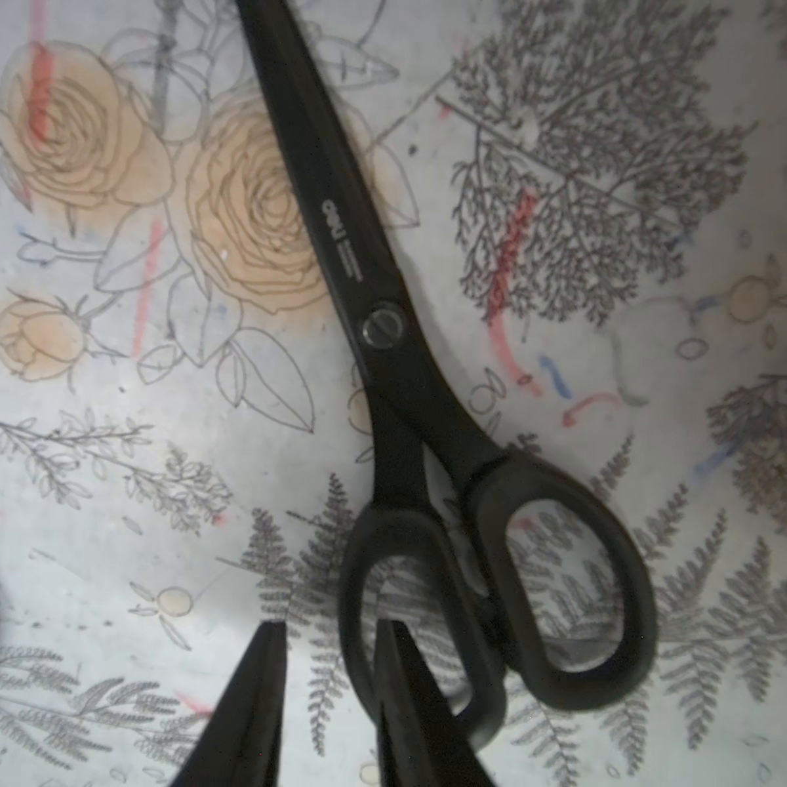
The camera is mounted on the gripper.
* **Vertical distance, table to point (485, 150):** 0.0 centimeters
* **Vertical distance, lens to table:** 9.2 centimeters
